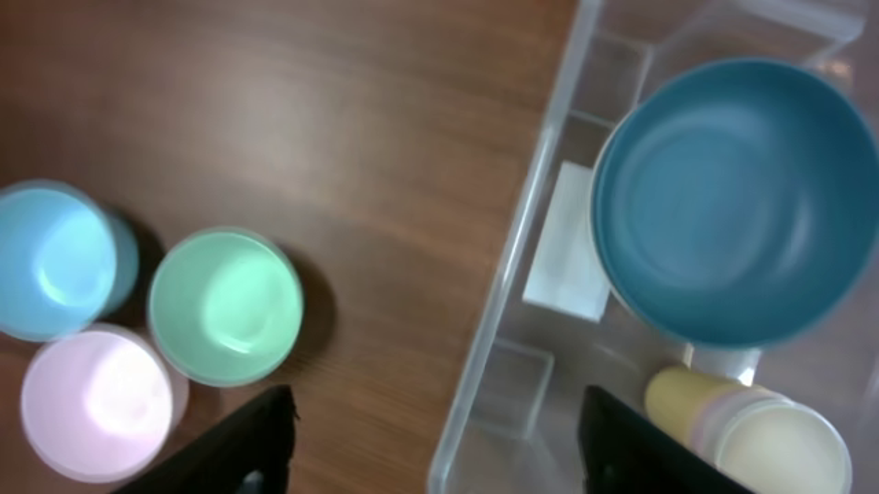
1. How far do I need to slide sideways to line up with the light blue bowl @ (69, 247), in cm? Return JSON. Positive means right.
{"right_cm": -32.4}
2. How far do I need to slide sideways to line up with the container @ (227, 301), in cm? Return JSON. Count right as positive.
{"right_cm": -18.5}
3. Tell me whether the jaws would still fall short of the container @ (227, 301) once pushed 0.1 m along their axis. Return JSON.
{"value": true}
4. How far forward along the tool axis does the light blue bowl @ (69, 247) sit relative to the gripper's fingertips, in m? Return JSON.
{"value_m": 0.275}
